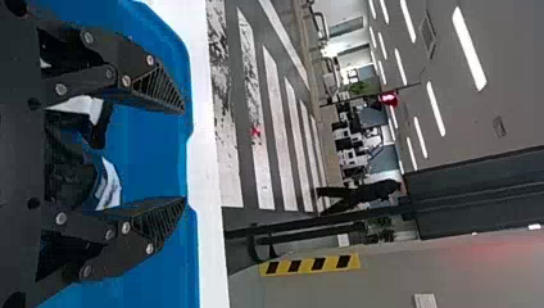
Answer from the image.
[INFO] d(the spot at [220, 148], the spot at [461, 212]) (m): 1.55
[INFO] d(the spot at [236, 82], the spot at [298, 103]) (m): 2.79
[INFO] d(the spot at [356, 64], the spot at [476, 99]) (m): 4.06
[INFO] distance from camera to the spot at [220, 148] (m): 2.09
[INFO] camera range to the spot at [476, 99] (m): 3.99
